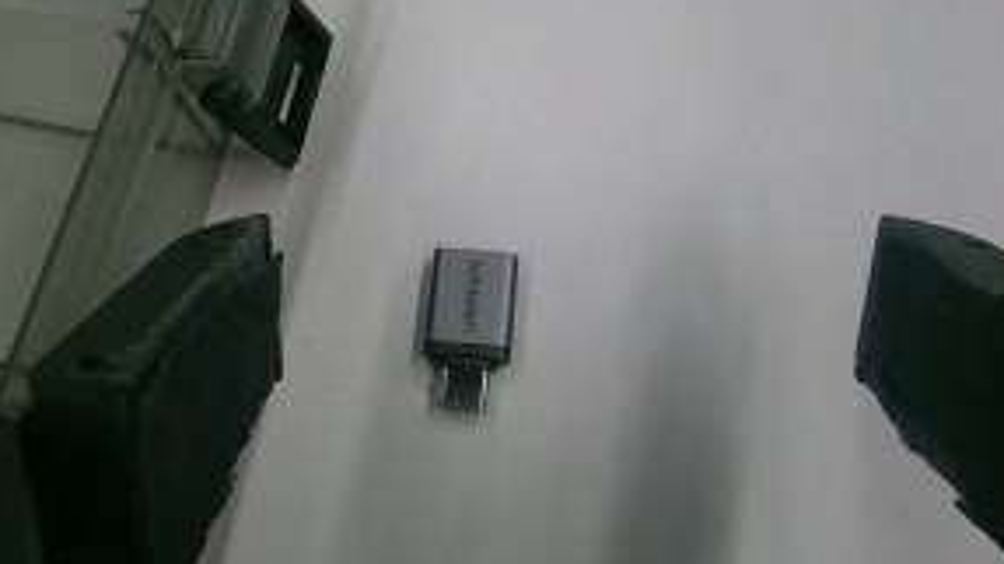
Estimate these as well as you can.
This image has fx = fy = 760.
### What is the longest measurement of the small grey USB adapter @ 474,274 in inches?
1.0 in

### Could you tell me whether the small grey USB adapter @ 474,274 would fit into a gap 1 in wide? Write 1 for yes and 0 for no.
1

### What's the camera depth reading for the small grey USB adapter @ 474,274 in inches?
5.0 in

